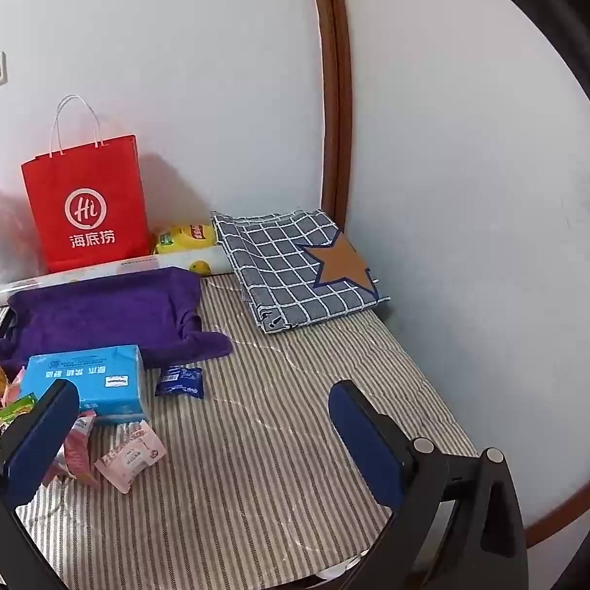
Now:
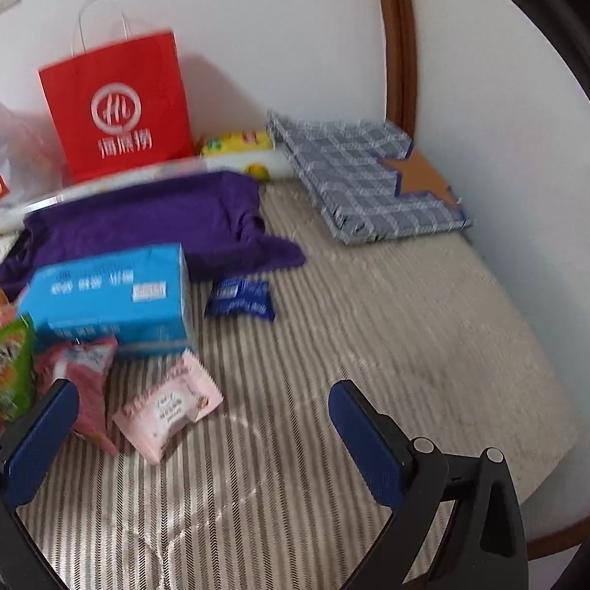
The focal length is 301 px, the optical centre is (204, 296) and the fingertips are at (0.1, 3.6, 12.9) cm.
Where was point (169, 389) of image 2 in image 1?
[131, 445]
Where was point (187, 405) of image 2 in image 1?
[144, 455]
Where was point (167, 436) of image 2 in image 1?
[132, 475]
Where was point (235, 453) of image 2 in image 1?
[177, 485]
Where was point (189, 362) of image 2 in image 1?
[145, 427]
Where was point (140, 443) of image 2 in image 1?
[114, 480]
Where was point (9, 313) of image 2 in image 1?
[14, 390]
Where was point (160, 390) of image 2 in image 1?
[126, 446]
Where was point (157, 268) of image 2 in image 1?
[121, 363]
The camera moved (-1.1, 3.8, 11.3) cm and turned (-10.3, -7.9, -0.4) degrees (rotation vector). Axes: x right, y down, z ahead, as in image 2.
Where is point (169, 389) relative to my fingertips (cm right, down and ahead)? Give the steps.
Match in image 1: (131, 445)
Lens distortion: too large to triangulate
Depth by eye ≈ 20.5 cm
Right of the camera ≈ -2.5 cm
Down from the camera ≈ 6.6 cm
From the fingertips = (right, down, depth) − fingertips = (-2.5, 6.6, 20.5) − (0.1, 3.6, 12.9) = (-2.6, 3.0, 7.6) cm
Would closing now pinch that exact spot? no
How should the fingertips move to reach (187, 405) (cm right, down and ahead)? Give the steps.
Match in image 1: (144, 455)
Lens distortion: too large to triangulate
Depth by eye ≈ 19.4 cm
Right of the camera ≈ -1.2 cm
Down from the camera ≈ 7.3 cm
From the fingertips = (right, down, depth) − fingertips = (-1.2, 7.3, 19.4) − (0.1, 3.6, 12.9) = (-1.3, 3.7, 6.5) cm
Would closing now pinch that exact spot? no
